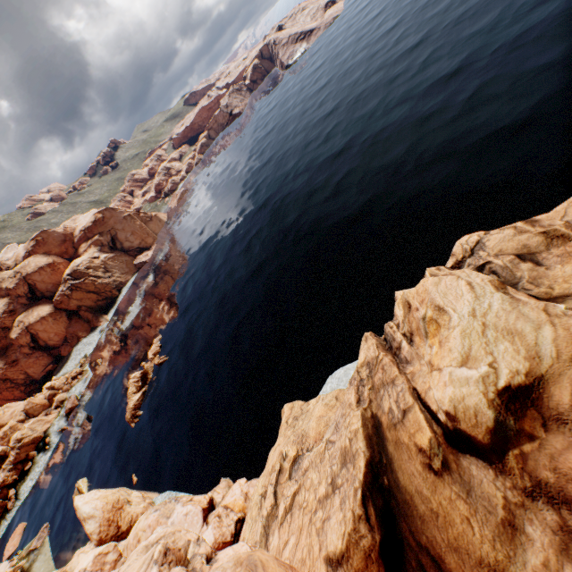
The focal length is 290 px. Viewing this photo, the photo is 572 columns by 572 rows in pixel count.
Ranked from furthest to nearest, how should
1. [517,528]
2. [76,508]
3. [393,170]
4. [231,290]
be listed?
[231,290]
[393,170]
[76,508]
[517,528]

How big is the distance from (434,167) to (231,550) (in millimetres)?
42090

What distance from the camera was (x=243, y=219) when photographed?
6519 cm

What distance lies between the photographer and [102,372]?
7006cm

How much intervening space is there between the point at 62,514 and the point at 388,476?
206 ft

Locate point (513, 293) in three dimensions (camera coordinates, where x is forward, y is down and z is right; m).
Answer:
(9.47, 0.25, 7.53)

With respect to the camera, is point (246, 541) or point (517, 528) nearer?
point (517, 528)

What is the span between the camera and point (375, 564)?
905 cm

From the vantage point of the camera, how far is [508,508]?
7594mm

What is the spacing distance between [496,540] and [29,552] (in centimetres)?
7014

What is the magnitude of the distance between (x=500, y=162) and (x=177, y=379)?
52306 mm

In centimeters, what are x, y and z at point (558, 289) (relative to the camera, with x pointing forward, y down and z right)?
(923, 10, 879)

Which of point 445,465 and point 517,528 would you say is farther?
point 445,465

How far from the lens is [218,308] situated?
5088 centimetres

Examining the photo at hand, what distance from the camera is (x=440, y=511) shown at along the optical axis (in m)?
8.81

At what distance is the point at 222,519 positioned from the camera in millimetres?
24781

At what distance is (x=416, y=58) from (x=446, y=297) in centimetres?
6405

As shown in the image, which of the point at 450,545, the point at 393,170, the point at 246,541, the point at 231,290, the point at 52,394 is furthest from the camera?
the point at 52,394

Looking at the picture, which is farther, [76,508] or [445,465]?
[76,508]

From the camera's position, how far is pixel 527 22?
39.2 m

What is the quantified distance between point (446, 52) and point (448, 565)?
66.2 meters

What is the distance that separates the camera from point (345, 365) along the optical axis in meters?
28.9

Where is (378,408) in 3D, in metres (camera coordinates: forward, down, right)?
(12.73, 5.47, 4.12)
